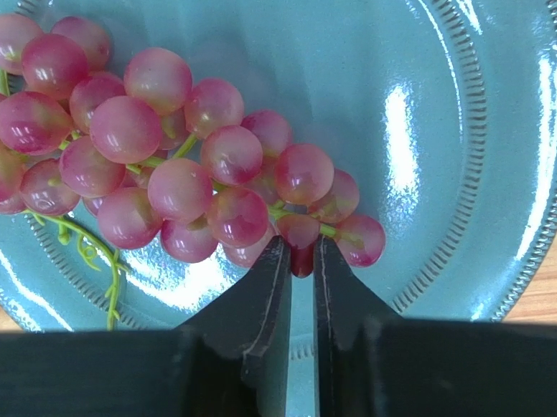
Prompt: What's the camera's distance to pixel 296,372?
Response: 7.2 inches

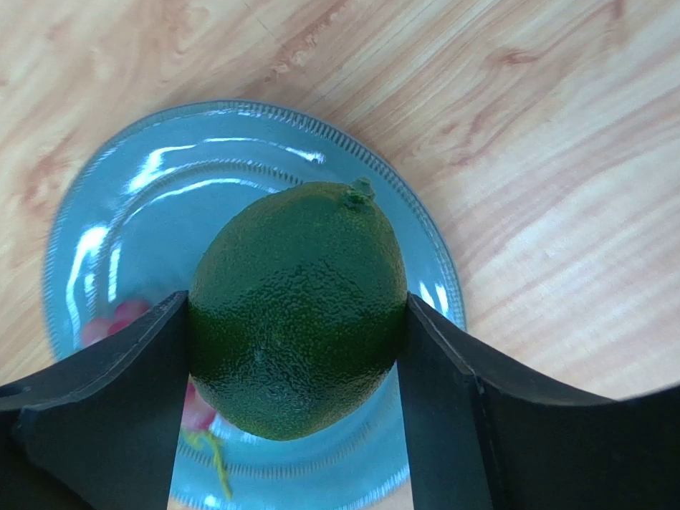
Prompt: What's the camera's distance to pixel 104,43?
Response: 8.7 inches

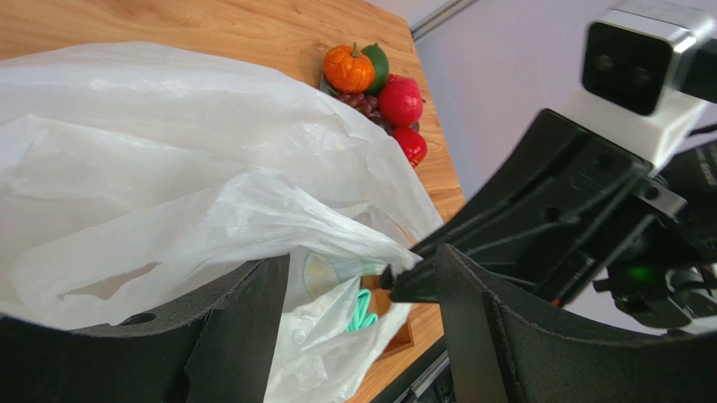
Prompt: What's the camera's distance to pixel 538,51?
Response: 31.1 inches

